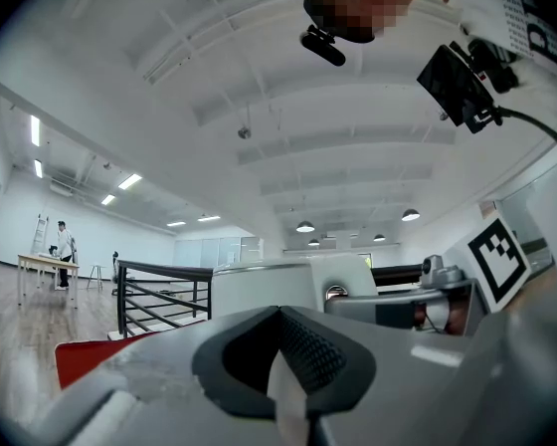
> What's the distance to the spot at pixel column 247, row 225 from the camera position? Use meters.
Roughly 3.95 m
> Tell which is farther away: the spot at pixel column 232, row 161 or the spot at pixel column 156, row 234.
The spot at pixel column 156, row 234
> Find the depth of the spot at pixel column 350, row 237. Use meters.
Roughly 6.09 m
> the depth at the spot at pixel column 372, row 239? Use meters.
Roughly 5.93 m
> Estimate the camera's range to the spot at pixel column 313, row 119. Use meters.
Roughly 2.43 m
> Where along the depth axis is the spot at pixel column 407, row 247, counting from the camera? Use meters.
Roughly 5.18 m
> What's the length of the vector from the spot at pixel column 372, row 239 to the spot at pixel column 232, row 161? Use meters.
Roughly 6.19 m
